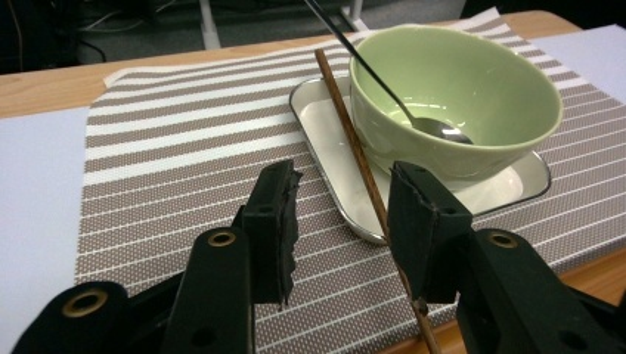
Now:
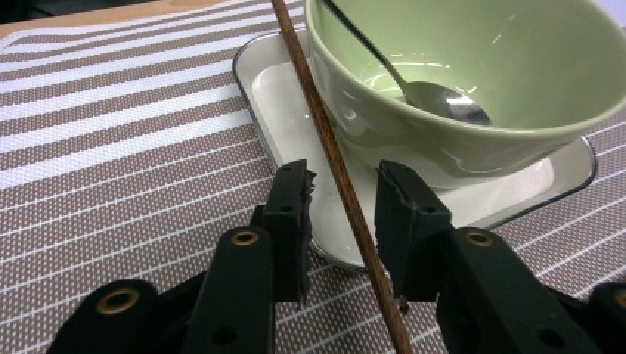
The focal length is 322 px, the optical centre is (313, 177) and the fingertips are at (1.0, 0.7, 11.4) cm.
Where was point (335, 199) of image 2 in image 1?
[363, 196]
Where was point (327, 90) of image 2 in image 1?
[360, 119]
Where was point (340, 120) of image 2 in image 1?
[369, 140]
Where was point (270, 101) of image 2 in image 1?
[314, 126]
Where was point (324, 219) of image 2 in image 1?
[353, 210]
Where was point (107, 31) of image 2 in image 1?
[187, 71]
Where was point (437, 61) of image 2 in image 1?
[437, 103]
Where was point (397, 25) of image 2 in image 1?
[408, 77]
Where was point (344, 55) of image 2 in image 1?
[371, 96]
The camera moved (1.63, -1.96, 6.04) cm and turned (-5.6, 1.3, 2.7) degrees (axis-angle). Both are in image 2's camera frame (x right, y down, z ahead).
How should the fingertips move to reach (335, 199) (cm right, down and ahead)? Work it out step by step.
In image 1: (363, 196)
Lens distortion: small
Corrected for the turn = (363, 196) rotated by (5.6, -1.3, -2.7) degrees = (356, 162)
Parallax in y = 162 − 199 = -37 px
Pixels from centre = 162 − 177 = -15 px
Depth = (focal length × move down − pixels from centre × move ahead) ÷ parallax = (322 × (-1.96) − (-15) × 6.04) ÷ (-37) = (-631.12 − (-90.6)) ÷ (-37) = -540.52 ÷ (-37) = 14.6 cm
Right of the camera = (x − centre x) × depth ÷ focal length = (335 − 313) × 14.6 ÷ 322 = 1.0 cm
Down from the camera = (y − centre y) × depth ÷ focal length = (199 − 177) × 14.6 ÷ 322 = 1.0 cm
From the fingertips = (right, down, depth) − fingertips = (1.0, 1.0, 14.6) − (1.0, 0.7, 11.4) = (0.0, 0.3, 3.2) cm
Is that point where the fingertips would close? no
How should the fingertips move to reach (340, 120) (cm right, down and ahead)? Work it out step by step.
In image 1: (369, 140)
Lens distortion: small
Corrected for the turn = (369, 140) rotated by (5.6, -1.3, -2.7) degrees = (360, 105)
Parallax in x = 360 − 340 = 20 px
Pixels from centre = 360 − 313 = 47 px
Depth = (focal length × move right − pixels from centre × move ahead) ÷ parallax = (322 × 1.63 − 47 × 6.04) ÷ 20 = (524.86 − 283.88) ÷ 20 = 240.98 ÷ 20 = 12.0 cm
Right of the camera = (x − centre x) × depth ÷ focal length = (340 − 313) × 12.0 ÷ 322 = 1.0 cm
Down from the camera = (y − centre y) × depth ÷ focal length = (120 − 177) × 12.0 ÷ 322 = -2.1 cm
From the fingertips = (right, down, depth) − fingertips = (1.0, -2.1, 12.0) − (1.0, 0.7, 11.4) = (0.0, -2.8, 0.6) cm
Is that point where the fingertips would close? no
